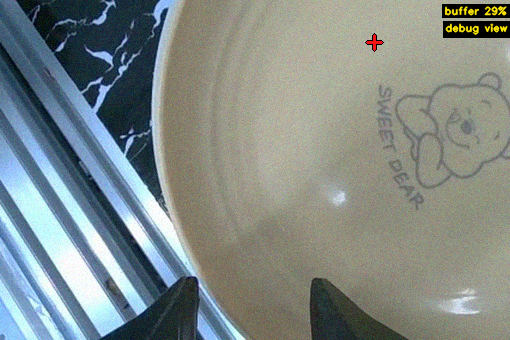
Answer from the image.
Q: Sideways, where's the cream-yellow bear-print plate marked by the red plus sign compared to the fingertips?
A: 1.8 in right.
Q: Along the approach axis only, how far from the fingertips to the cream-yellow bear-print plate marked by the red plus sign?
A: About 3.2 in.
